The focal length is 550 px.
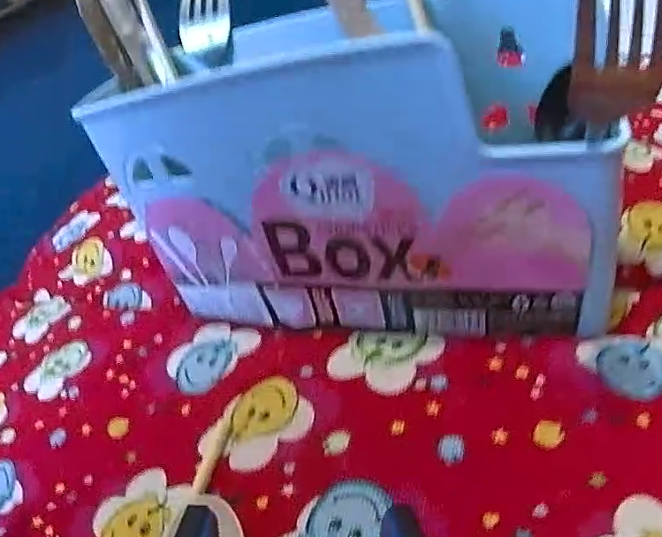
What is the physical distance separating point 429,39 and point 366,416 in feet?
0.381

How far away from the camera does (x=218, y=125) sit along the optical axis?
166mm

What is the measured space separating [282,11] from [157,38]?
65.3cm

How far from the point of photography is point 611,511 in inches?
4.78

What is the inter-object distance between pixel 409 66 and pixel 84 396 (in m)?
0.186

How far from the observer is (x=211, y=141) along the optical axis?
17.1 cm

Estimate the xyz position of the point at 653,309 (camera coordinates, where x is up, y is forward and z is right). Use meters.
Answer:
(-0.010, 0.198, 0.135)

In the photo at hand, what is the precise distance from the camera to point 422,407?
169 millimetres

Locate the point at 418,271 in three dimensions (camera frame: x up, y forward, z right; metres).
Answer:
(-0.001, 0.181, 0.029)

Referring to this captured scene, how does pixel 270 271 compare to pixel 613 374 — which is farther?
pixel 270 271

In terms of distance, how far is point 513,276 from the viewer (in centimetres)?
17.2

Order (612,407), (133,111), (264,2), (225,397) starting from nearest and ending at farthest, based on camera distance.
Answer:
(612,407) < (133,111) < (225,397) < (264,2)

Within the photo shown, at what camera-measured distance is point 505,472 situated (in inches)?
5.56

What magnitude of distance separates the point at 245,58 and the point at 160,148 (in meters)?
0.062

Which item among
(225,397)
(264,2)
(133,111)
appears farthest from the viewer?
(264,2)

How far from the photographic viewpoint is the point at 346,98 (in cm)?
14.7

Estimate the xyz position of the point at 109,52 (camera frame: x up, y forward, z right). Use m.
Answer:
(0.099, 0.211, -0.093)

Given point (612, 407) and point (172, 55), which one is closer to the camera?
point (612, 407)

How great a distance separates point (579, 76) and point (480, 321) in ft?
0.327

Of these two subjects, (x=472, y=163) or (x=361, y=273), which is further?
(x=361, y=273)

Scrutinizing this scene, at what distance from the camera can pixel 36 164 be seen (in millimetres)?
653

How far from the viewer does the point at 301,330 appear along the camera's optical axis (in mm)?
215

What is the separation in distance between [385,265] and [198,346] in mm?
89
